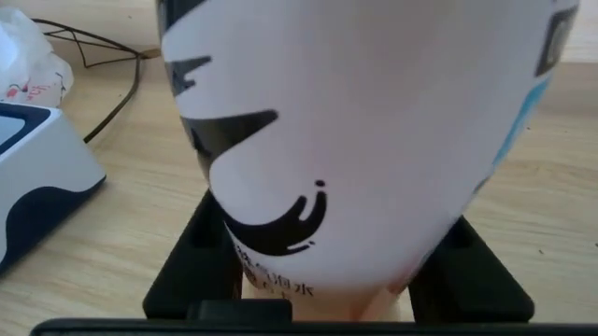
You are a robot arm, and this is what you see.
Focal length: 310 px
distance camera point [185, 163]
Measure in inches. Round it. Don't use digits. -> Ten inches.
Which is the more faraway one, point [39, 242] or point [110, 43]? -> Point [110, 43].
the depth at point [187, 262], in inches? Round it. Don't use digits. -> Three inches.
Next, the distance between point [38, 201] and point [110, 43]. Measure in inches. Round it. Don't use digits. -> Sixteen inches.
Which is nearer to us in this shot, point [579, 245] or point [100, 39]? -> Point [579, 245].
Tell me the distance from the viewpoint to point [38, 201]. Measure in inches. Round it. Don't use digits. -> Eight inches.
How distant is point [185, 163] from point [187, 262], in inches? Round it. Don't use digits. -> Eight inches.
